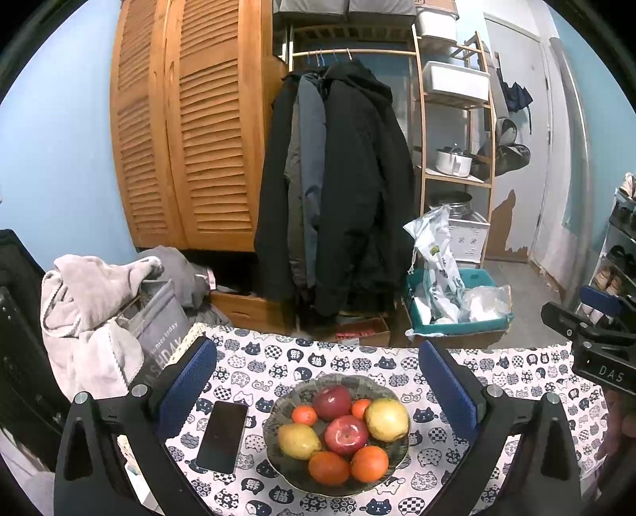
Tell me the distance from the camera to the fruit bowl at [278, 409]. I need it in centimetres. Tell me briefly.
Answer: Looks like 40.6 centimetres.
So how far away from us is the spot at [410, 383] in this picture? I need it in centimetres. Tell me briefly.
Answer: It's 42.0 centimetres away.
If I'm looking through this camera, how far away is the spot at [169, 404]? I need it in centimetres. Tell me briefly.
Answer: About 6.4 centimetres.
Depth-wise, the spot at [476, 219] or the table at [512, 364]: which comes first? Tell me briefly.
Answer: The table at [512, 364], by the look of it.
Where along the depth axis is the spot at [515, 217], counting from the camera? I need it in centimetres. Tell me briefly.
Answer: That's 137.8 centimetres.
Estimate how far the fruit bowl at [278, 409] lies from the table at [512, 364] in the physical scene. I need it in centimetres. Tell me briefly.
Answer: Close to 54.5 centimetres.
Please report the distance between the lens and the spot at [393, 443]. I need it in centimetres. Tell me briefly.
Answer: It's about 30.3 centimetres away.
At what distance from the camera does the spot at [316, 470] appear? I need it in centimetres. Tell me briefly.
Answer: Somewhere near 26.5 centimetres.
